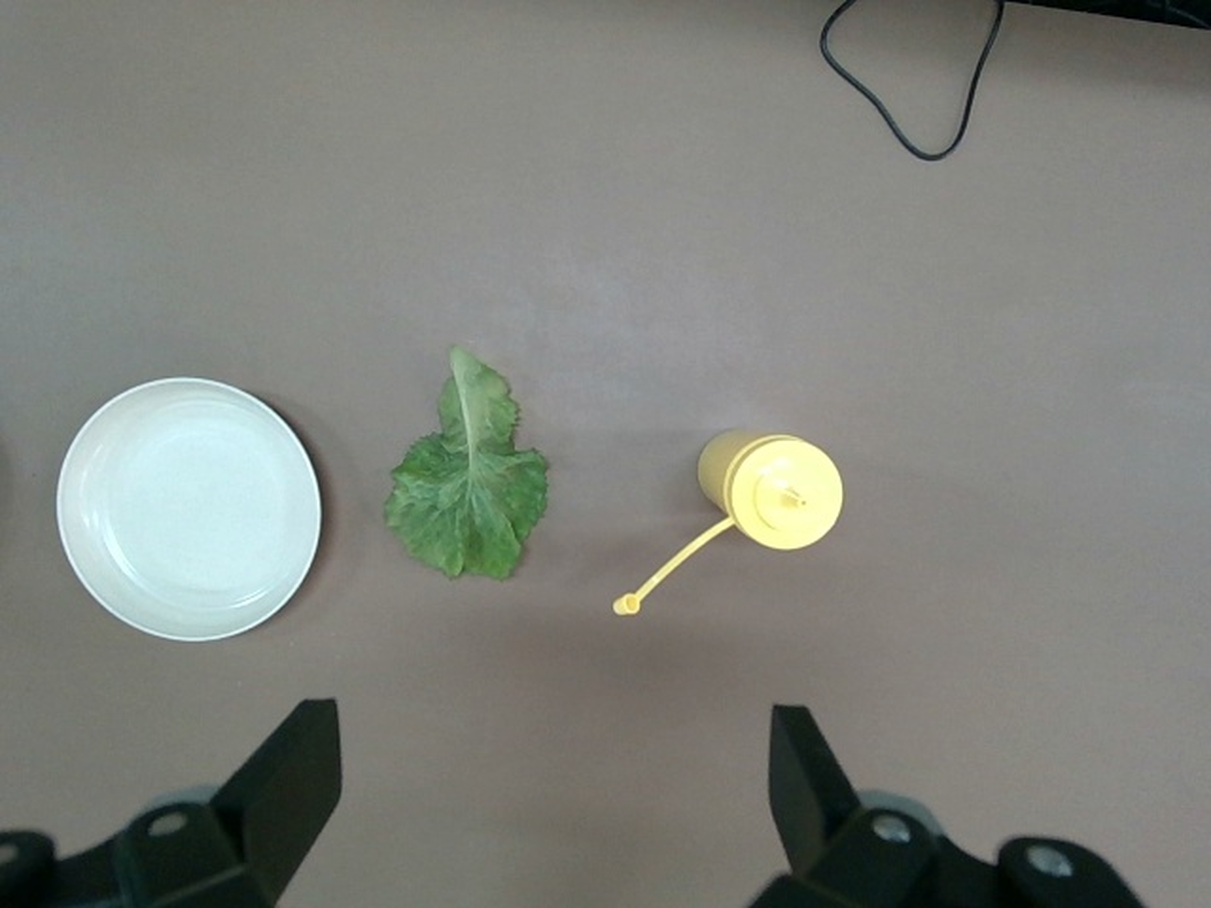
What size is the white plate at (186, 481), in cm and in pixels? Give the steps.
Actual size ≈ 19.7 cm
Opposite edges: (95, 415), (283, 604)
Apparent size = √((283 - 95)² + (604 - 415)²) = 267 px
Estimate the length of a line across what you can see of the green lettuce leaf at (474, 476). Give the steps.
Actual size ≈ 14.0 cm
Opposite edges: (433, 564), (512, 400)
Apparent size = √((512 - 433)² + (564 - 400)²) = 182 px
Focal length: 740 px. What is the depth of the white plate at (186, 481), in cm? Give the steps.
Depth = focal length · actual size / apparent size = 740 · 19.7 / 267 = 54.6 cm
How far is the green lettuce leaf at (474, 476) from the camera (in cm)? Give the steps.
Depth = focal length · actual size / apparent size = 740 · 14.0 / 182 = 56.9 cm
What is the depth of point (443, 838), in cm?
58.3
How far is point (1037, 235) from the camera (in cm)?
55.3
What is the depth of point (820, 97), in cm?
54.7
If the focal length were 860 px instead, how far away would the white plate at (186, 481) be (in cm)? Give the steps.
Depth = focal length · actual size / apparent size = 860 · 19.7 / 267 = 63.5 cm
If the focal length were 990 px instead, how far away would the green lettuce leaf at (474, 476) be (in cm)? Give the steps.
Depth = focal length · actual size / apparent size = 990 · 14.0 / 182 = 76.2 cm
